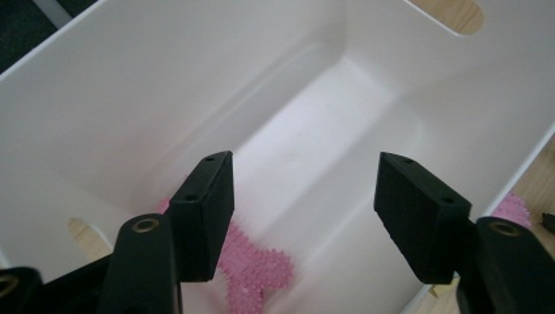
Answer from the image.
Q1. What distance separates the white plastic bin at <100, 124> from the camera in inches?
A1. 7.0 inches.

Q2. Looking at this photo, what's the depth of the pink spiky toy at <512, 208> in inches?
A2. 7.5 inches.

